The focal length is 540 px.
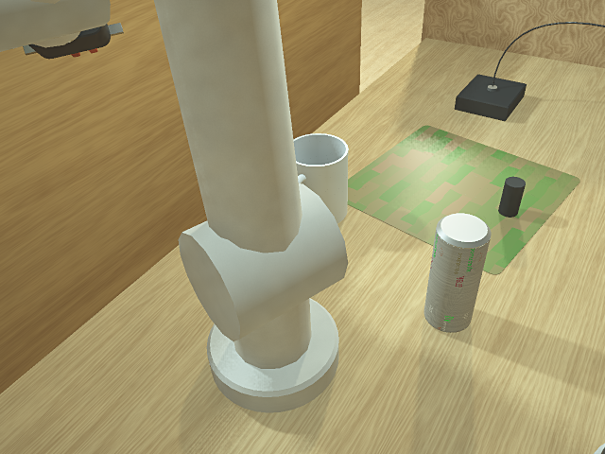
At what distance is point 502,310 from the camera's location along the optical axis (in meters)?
0.624

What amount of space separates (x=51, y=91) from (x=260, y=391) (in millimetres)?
483

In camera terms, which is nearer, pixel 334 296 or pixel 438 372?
pixel 438 372

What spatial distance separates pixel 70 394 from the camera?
0.562m

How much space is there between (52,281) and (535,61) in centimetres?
103.3

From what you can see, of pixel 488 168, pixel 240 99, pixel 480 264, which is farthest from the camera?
pixel 488 168

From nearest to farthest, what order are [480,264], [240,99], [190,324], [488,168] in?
[240,99] → [480,264] → [190,324] → [488,168]

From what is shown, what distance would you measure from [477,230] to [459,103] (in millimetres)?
524

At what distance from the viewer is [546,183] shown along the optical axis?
81.1cm

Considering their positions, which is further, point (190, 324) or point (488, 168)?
point (488, 168)

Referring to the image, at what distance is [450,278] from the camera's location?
54.8 cm

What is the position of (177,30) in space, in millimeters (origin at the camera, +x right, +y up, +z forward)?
(-80, 125, 343)

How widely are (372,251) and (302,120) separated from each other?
645 millimetres

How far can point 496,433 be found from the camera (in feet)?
1.667

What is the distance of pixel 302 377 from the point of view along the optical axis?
1.721ft

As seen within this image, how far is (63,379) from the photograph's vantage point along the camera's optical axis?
0.577 metres

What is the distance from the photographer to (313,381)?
0.524 metres

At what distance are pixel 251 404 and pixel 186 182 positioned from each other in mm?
560

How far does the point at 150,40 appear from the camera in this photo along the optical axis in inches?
32.29

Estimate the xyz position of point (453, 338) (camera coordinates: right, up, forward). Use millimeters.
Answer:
(167, -123, 597)

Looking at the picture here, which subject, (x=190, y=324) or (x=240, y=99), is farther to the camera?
(x=190, y=324)

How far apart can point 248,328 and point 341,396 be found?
0.509ft

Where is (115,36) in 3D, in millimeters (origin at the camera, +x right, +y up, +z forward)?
(-265, 271, 765)
